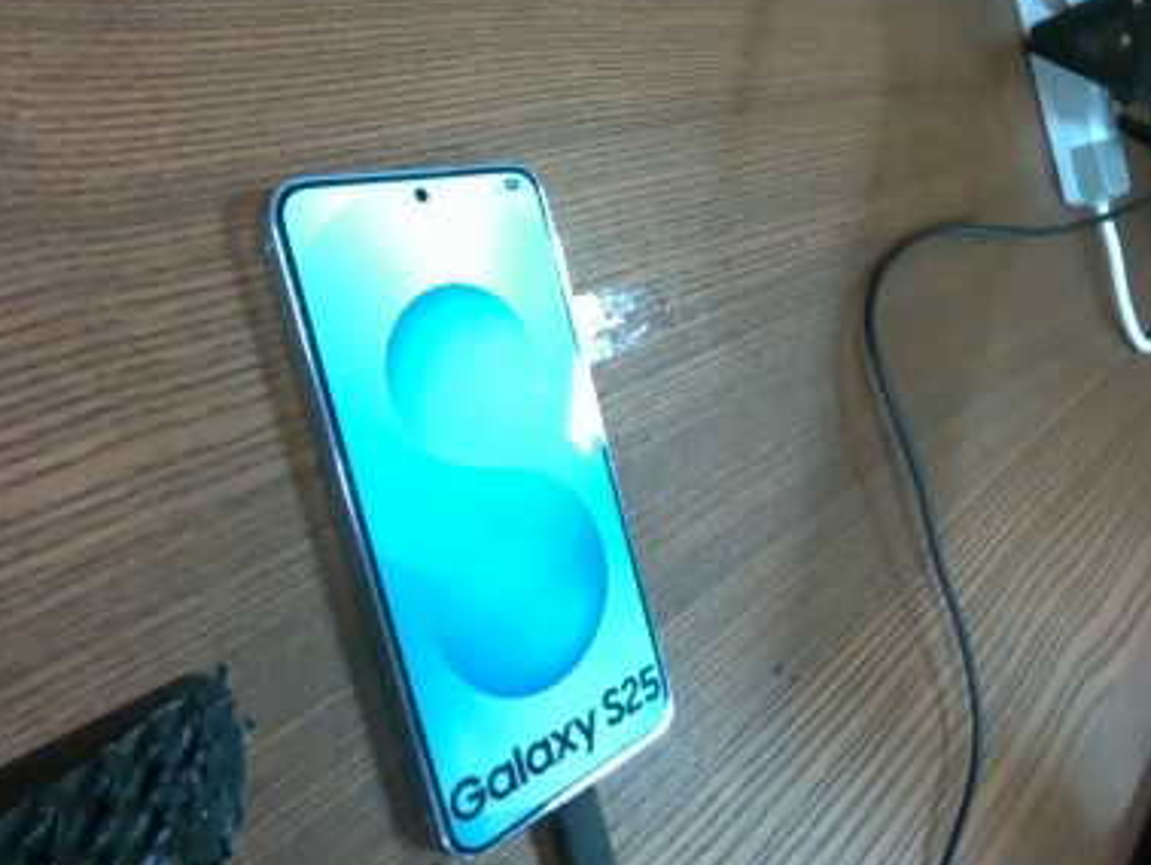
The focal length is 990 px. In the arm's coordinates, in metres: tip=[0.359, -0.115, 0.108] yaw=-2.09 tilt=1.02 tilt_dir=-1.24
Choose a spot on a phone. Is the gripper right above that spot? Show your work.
Phone: at (418, 257)
Where the gripper would land: (205, 673)
Gap right in the picture ≈ 0.031 m
Gap up in the picture ≈ 0.088 m
Picture right, in the arm's axes = (cos(yaw), sin(yaw)) = (cos(-2.09), sin(-2.09)) = (-0.496, -0.868)
Picture up, in the arm's axes = (-sin(yaw), cos(yaw)) = (0.868, -0.496)
Move = gap right × picture right + gap up × picture up = 0.031 × (-0.496, -0.868) + 0.088 × (0.868, -0.496) = (0.061, -0.071) m
New position = tip + move = (0.359, -0.115) + (0.061, -0.071) = (0.420, -0.186) m
Length of the move = √(0.061² + (-0.071)²) = 0.094 m
Lined up (within 0.02 m)? 0.094 ≥ 0.02, so no
